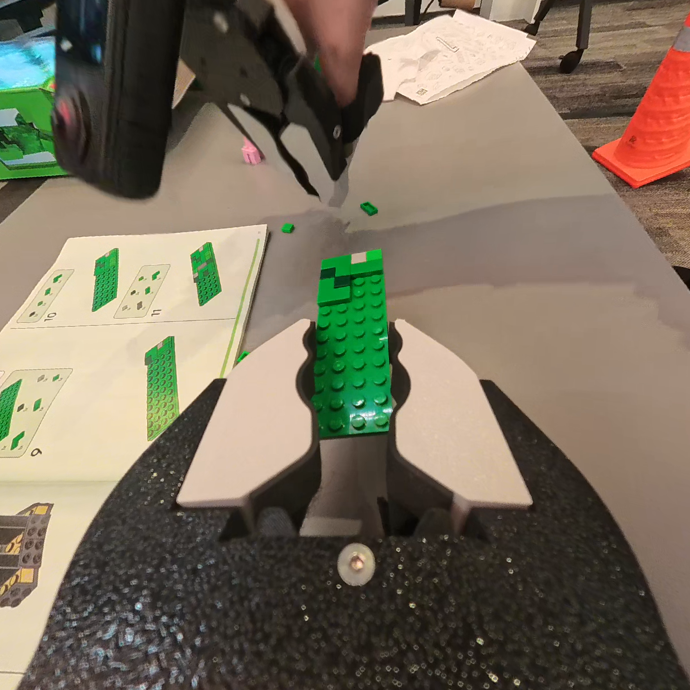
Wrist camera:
Q1. Given 0.06 metres, is point <312, 322> nearer the camera than that? Reply YES or NO.
A1. NO

Q2. I'd like the distance from the camera to point <279, 134>. (Unit: m)
A2. About 0.187 metres

Q3. Where along the depth axis is point <237, 334>, counting from the camera in m?
A3. About 0.206 metres

Q4. What depth does the camera see point <221, 176> at in m?
A4. About 0.327 metres

